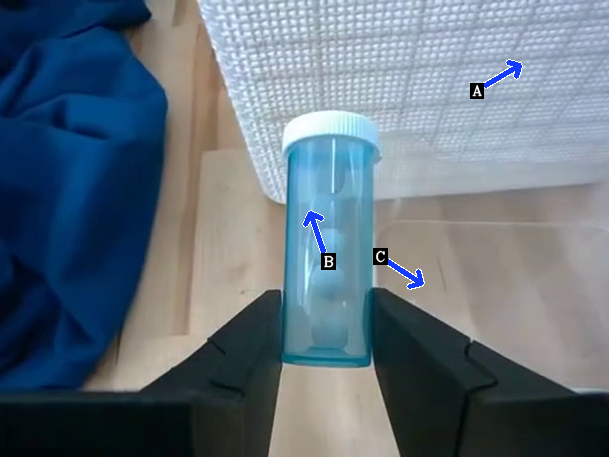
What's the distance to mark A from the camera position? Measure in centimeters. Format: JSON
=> {"estimate_cm": 20.0}
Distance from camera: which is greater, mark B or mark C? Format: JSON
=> {"estimate": "mark C"}
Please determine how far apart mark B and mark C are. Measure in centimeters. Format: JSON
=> {"estimate_cm": 18.3}
